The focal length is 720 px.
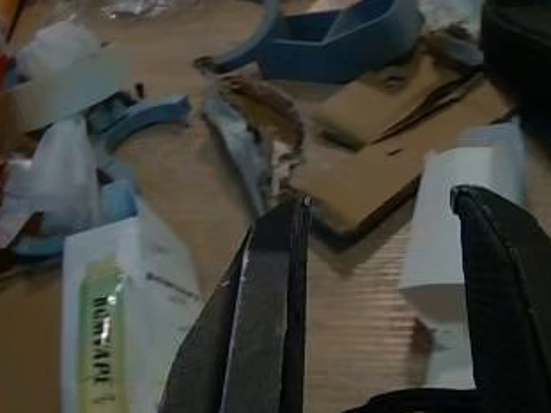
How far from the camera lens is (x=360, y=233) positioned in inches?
12.08

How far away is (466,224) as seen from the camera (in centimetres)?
10.7

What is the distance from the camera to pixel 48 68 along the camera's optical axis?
37.4 cm

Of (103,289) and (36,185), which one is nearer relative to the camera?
(103,289)

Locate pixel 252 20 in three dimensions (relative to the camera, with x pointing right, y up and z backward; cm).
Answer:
(-1.6, 12.3, -47.7)

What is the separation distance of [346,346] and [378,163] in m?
0.091

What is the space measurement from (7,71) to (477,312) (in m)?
0.272

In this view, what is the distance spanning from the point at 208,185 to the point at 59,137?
0.240ft

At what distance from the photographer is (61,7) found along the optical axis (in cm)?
55.5

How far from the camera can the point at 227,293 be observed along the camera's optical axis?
86mm

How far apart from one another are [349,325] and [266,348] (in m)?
0.198

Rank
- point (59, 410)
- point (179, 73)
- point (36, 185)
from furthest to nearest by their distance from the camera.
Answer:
point (179, 73), point (36, 185), point (59, 410)

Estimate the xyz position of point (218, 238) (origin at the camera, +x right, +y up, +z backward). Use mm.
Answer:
(-24, -13, -319)

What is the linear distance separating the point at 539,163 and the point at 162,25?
287mm

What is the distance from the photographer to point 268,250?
0.092m

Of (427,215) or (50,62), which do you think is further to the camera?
(50,62)

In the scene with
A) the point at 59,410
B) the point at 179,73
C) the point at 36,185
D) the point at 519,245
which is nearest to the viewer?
the point at 519,245

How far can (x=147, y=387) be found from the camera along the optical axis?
24.0 centimetres

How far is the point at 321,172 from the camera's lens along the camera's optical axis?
0.328m

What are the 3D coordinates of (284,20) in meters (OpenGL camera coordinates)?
(0.005, 0.106, -0.408)

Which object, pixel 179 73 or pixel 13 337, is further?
pixel 179 73

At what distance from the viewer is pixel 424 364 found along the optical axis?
0.252 metres

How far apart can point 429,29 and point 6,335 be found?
248mm
